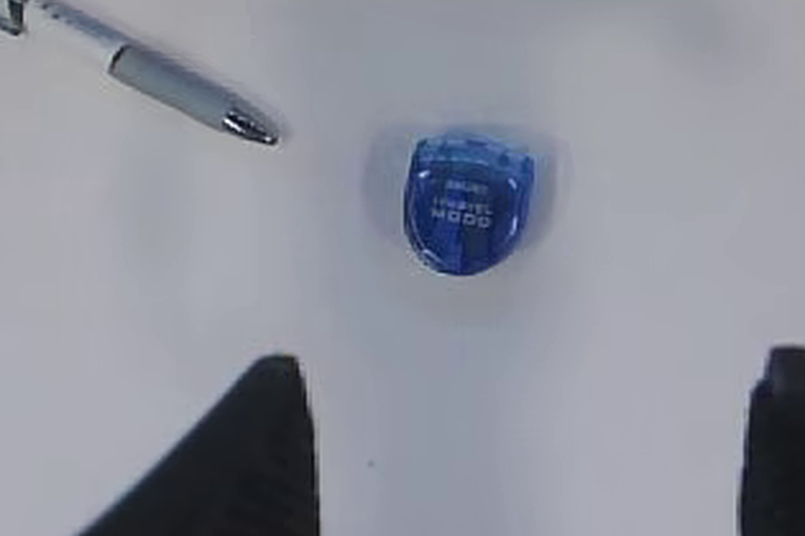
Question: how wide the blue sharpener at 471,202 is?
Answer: 0.039 m

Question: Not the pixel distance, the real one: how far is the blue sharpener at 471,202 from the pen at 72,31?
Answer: 0.139 m

